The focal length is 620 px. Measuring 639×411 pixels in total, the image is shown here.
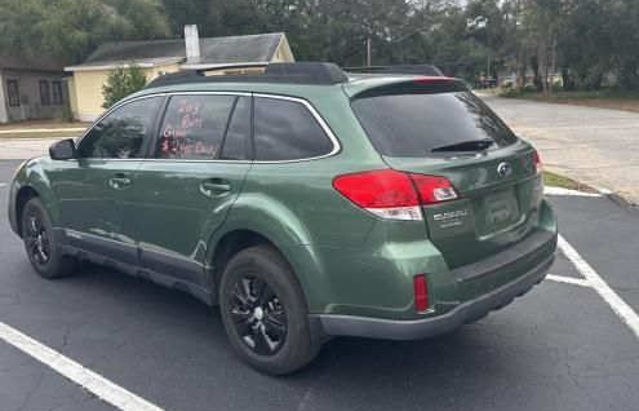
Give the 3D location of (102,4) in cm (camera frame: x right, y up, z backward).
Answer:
(-1159, 1074, -3348)

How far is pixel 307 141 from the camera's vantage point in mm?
3505

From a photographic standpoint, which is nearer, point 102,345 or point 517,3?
point 102,345

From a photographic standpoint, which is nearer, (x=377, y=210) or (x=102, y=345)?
(x=377, y=210)

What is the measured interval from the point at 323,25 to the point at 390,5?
635cm

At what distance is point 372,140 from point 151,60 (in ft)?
101

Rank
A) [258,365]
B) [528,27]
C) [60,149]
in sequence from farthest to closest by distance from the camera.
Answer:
[528,27] > [60,149] > [258,365]

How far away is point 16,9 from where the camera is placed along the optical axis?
3180cm

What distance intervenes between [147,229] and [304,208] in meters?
1.49

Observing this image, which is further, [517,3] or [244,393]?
[517,3]

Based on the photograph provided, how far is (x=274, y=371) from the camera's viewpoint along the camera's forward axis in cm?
368

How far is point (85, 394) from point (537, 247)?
2792mm

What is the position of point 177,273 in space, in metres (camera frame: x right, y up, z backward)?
(-0.95, -0.45, -4.20)

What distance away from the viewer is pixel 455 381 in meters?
3.61

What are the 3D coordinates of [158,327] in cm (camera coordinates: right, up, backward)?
(-116, -88, -453)

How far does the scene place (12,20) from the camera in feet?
104

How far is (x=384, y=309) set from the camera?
316cm

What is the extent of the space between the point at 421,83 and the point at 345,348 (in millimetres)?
1769

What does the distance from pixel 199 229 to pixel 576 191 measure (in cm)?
699

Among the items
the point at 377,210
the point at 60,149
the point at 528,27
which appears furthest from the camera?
the point at 528,27

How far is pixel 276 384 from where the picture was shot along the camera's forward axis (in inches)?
143

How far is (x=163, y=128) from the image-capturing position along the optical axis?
173 inches

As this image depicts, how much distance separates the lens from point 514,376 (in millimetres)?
3648
